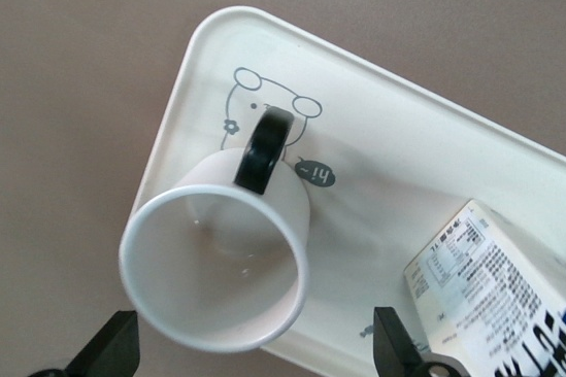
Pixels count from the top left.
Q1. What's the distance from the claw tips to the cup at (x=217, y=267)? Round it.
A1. approx. 12 centimetres

